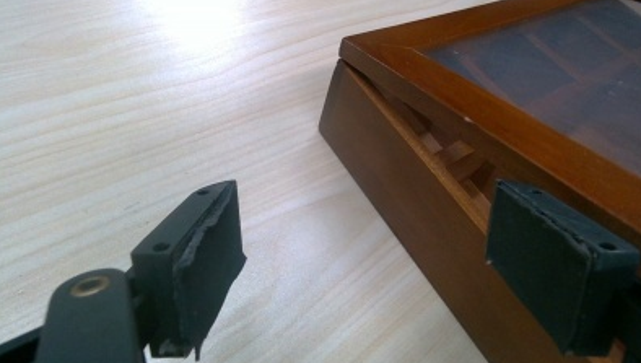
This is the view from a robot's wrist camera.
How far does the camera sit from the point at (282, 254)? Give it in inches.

6.5 inches

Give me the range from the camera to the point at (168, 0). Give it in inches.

9.5 inches

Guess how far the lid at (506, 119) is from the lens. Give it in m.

0.116 meters

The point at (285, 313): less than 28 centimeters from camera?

Yep

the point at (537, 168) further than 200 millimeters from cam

Nope

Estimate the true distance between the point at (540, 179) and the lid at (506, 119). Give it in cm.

2.8 centimeters

